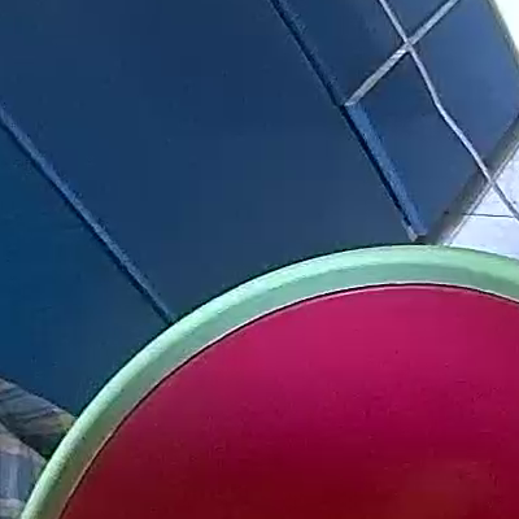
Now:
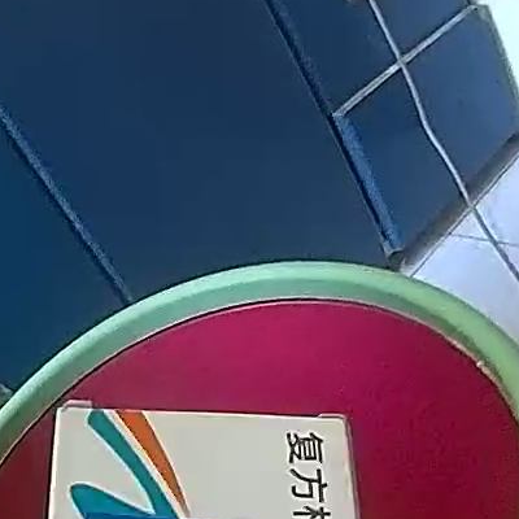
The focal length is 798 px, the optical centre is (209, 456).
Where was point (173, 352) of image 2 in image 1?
[250, 353]
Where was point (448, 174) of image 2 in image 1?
[465, 152]
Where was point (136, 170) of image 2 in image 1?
[157, 176]
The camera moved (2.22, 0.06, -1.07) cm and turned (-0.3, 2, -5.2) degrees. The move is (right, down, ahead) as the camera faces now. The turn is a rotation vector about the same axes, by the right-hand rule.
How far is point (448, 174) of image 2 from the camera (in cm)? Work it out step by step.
In image 1: (465, 152)
Lens distortion: too large to triangulate
Depth ≈ 115.6 cm
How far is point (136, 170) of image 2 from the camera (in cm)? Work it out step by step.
In image 1: (157, 176)
Lens distortion: too large to triangulate
Depth ≈ 86.1 cm
